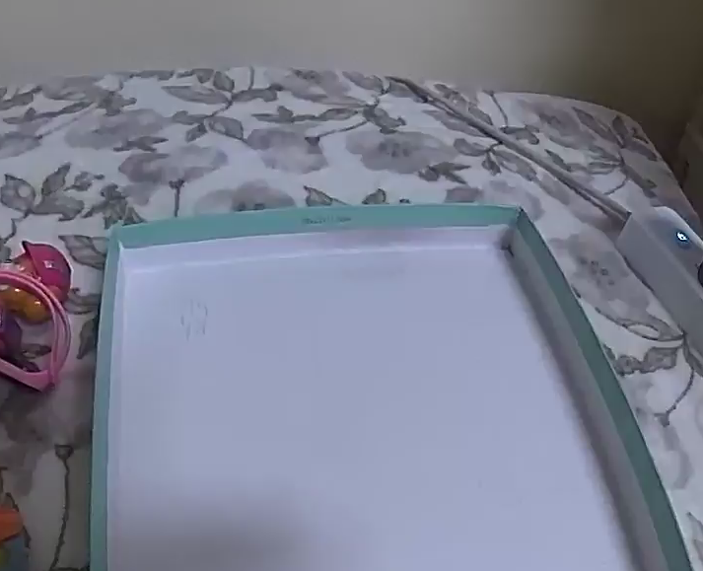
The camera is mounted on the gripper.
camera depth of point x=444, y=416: 11 inches
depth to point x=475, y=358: 12 inches
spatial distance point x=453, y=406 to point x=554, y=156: 11 inches
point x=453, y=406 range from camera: 11 inches
